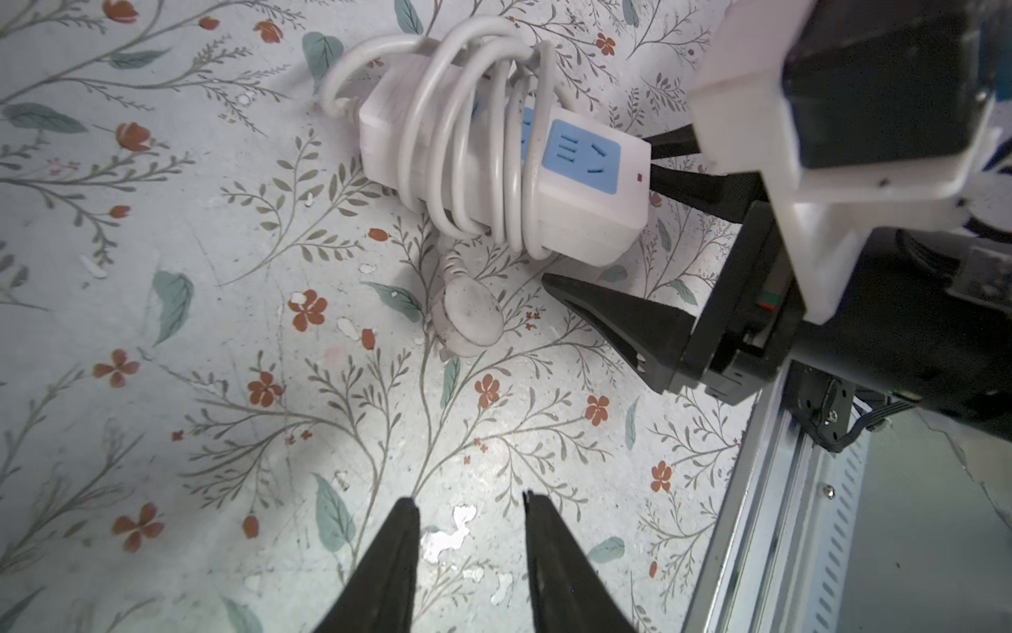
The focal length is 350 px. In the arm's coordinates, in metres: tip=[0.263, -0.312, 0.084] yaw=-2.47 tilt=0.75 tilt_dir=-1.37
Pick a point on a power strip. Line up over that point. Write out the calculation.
Power strip: at (595, 163)
Where the gripper would land: (418, 458)
Offset right in the picture ≈ 0.062 m
Offset up in the picture ≈ 0.120 m
Picture right, in the arm's axes = (cos(yaw), sin(yaw)) = (cos(-2.47), sin(-2.47)) = (-0.783, -0.622)
Picture up, in the arm's axes = (-sin(yaw), cos(yaw)) = (0.622, -0.783)
Move = offset right × picture right + offset up × picture up = 0.062 × (-0.783, -0.622) + 0.120 × (0.622, -0.783) = (0.026, -0.133) m
New position = tip + move = (0.263, -0.312) + (0.026, -0.133) = (0.289, -0.445) m
Length of the move = √(0.026² + (-0.133)²) = 0.136 m
Lined up before the move (within 0.02 m)? 0.136 ≥ 0.02, so no
